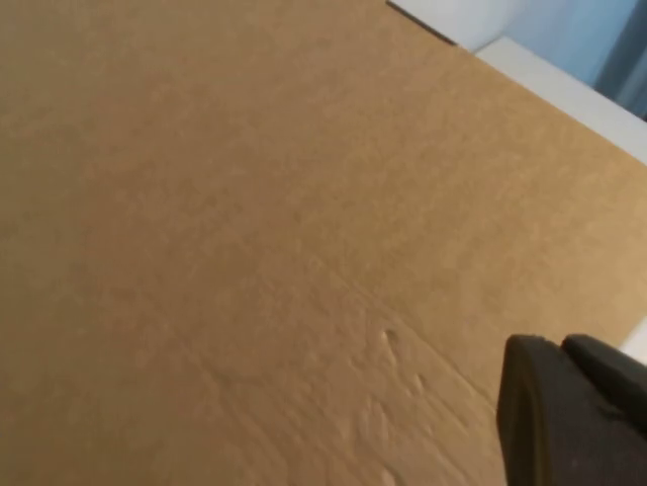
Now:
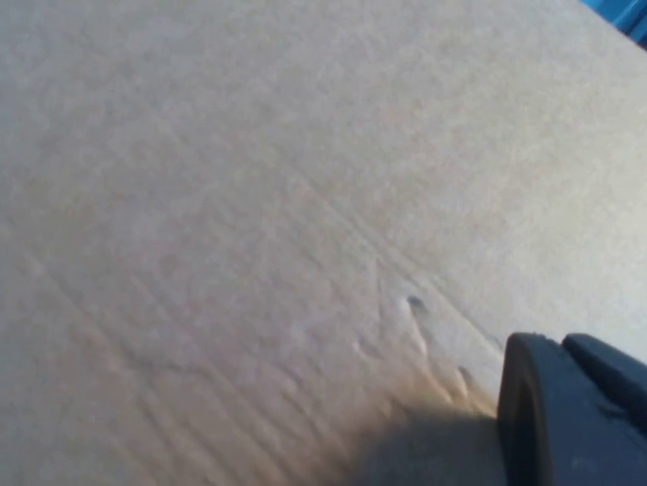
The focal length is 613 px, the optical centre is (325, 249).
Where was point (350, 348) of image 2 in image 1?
[346, 364]
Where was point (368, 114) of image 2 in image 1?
[364, 210]
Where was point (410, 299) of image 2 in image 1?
[387, 331]
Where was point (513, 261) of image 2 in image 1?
[462, 303]
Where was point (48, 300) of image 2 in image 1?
[170, 343]
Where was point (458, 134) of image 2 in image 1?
[428, 216]
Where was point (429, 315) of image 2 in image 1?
[399, 341]
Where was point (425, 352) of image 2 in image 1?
[395, 365]
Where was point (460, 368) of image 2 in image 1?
[419, 374]
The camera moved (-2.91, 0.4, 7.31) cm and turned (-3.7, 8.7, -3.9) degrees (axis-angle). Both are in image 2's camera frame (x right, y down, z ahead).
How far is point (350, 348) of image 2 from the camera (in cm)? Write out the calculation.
In image 1: (346, 364)
Lens distortion: small
With the camera's turn undone = (346, 364) rotated by (3.7, -8.7, 3.9) degrees = (246, 322)
Parallax in x = 246 - 350 = -104 px
Pixels from centre = 246 - 325 = -79 px
Depth = (focal length · move right - pixels from centre · move ahead) / parallax = (613 · (-2.91) - (-79) · 7.31) / (-104) = (-1783.83 - (-577.49)) / (-104) = -1206.34 / (-104) = 11.6 cm
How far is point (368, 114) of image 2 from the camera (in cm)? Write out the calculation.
In image 1: (364, 210)
Lens distortion: small
With the camera's turn undone = (364, 210) rotated by (3.7, -8.7, 3.9) degrees = (275, 169)
Parallax in x = 275 - 368 = -93 px
Pixels from centre = 275 - 325 = -50 px
Depth = (focal length · move right - pixels from centre · move ahead) / parallax = (613 · (-2.91) - (-50) · 7.31) / (-93) = (-1783.83 - (-365.5)) / (-93) = -1418.33 / (-93) = 15.3 cm
